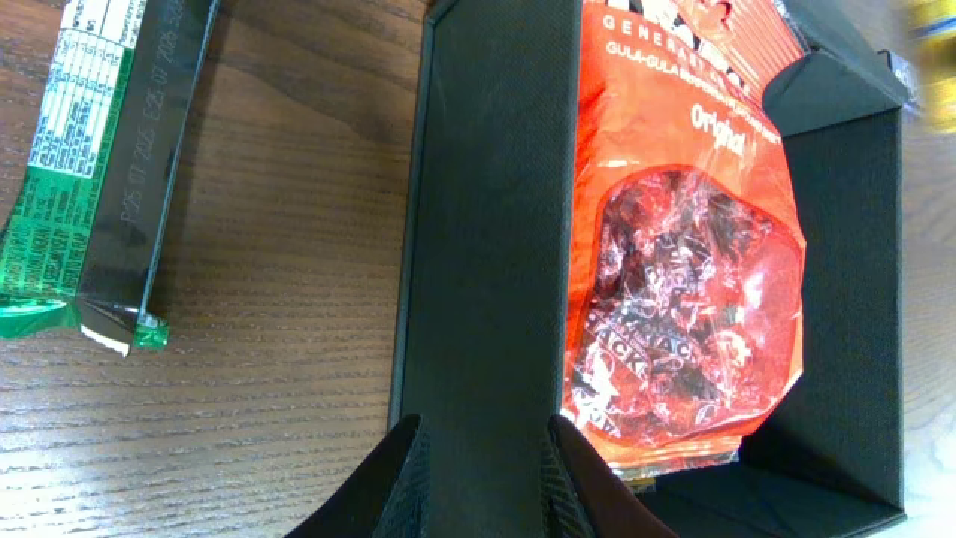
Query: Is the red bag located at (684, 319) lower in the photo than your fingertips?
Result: no
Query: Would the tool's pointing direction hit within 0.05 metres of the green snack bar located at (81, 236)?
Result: no
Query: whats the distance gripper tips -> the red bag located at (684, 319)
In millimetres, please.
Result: 74 millimetres
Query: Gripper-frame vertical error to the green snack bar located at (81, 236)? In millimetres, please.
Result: up by 30 millimetres
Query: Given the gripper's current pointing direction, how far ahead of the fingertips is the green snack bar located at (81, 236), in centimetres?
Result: 3.1 centimetres
